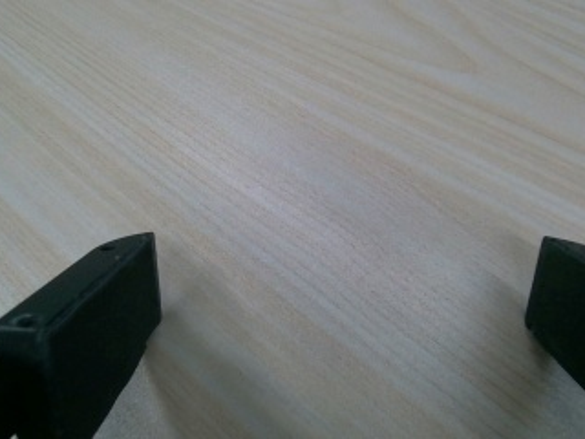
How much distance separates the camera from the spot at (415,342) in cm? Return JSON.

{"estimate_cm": 9.5}

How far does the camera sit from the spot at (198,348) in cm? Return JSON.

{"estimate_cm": 9.6}

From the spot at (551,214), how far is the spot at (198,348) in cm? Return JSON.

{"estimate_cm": 10.2}

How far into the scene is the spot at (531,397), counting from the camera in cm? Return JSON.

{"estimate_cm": 8.9}

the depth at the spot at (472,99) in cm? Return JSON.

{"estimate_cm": 13.1}

